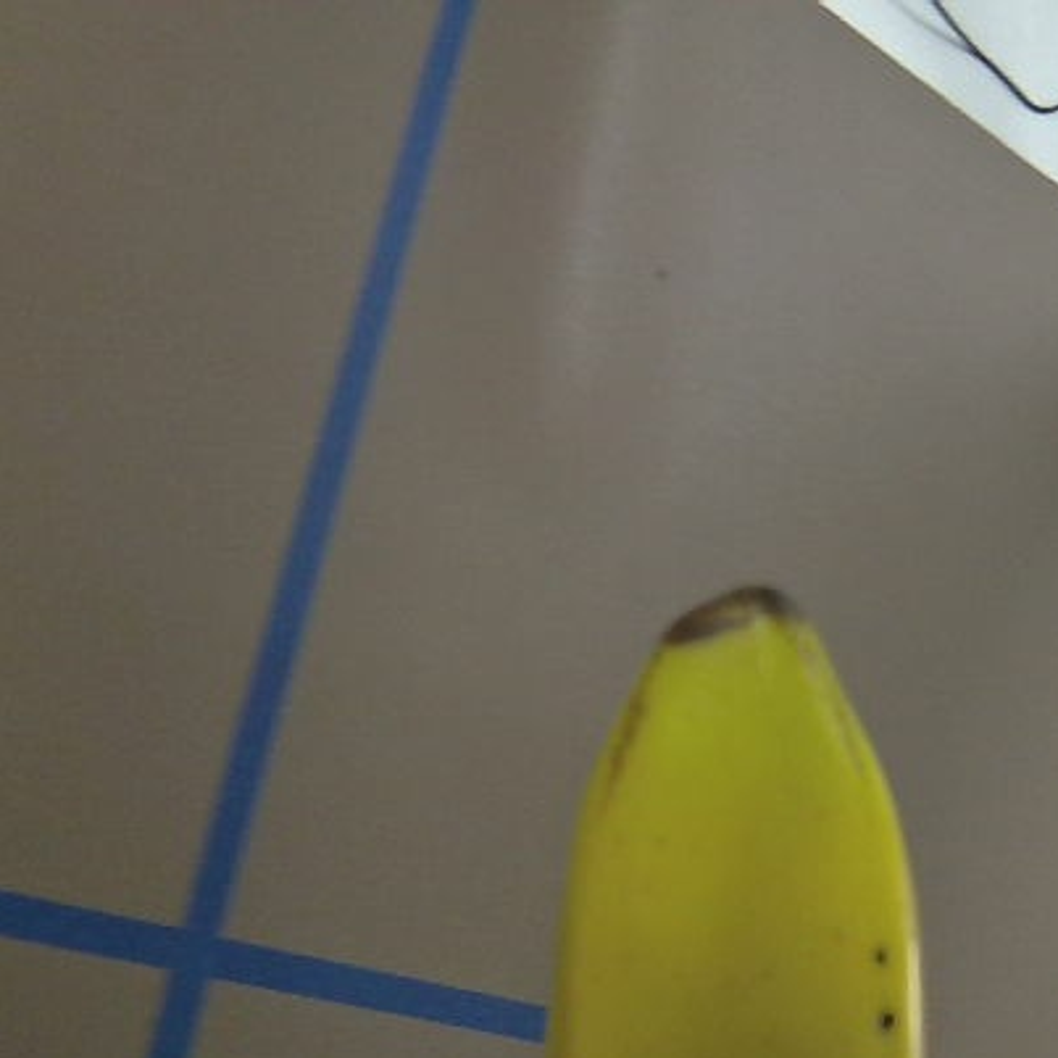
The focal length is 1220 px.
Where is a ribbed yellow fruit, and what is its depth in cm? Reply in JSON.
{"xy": [738, 1001], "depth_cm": 10.7}
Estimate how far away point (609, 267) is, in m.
0.376
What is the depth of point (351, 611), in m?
0.320
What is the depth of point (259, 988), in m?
0.295
